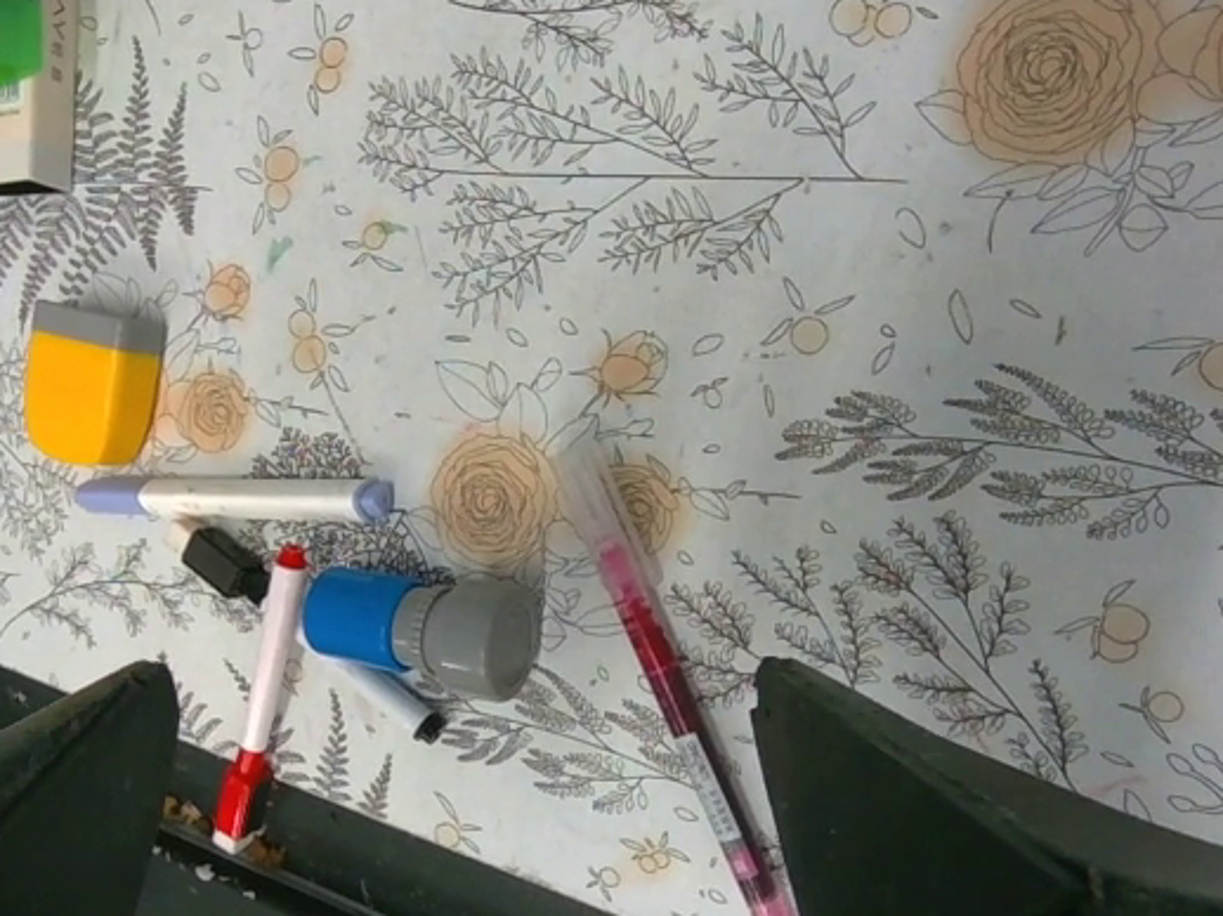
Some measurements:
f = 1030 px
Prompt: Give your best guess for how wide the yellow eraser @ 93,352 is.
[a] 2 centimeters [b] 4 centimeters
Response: b

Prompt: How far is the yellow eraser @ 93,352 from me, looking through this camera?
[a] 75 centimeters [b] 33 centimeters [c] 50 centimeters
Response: b

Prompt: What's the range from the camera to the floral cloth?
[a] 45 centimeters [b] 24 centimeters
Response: b

